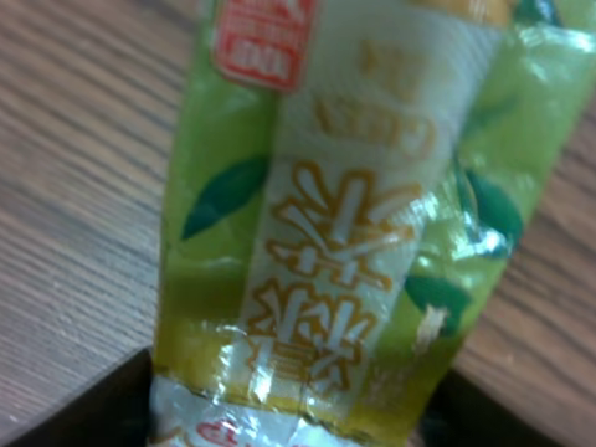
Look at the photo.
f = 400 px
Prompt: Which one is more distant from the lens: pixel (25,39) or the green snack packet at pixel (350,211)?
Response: pixel (25,39)

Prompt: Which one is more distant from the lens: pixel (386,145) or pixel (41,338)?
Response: pixel (41,338)

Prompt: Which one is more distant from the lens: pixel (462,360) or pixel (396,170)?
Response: pixel (462,360)

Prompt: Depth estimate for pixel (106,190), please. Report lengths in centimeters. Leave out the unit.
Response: 10.4

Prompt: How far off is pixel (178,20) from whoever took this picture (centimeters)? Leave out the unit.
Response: 8.8

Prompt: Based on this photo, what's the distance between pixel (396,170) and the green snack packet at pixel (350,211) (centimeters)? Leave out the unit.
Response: 0.9

